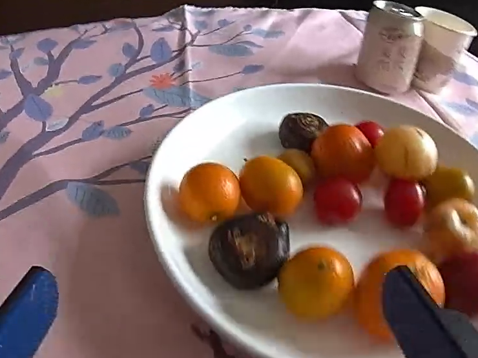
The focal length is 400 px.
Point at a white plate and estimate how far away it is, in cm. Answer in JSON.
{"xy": [236, 127], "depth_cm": 29.7}
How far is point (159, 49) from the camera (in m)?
0.429
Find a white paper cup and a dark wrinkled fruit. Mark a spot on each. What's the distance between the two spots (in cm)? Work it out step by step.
White paper cup: at (448, 33), depth ≈ 35.0 cm
Dark wrinkled fruit: at (247, 246), depth ≈ 19.8 cm
Offset in the image plane ≈ 28.6 cm
Depth offset = 35.0 − 19.8 = 15.2 cm
Straight-line distance = √(offset in the image plane² + depth offset²) = √(28.6² + 15.2²) = 32.4 cm
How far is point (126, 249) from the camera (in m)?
0.226
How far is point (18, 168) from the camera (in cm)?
27.5
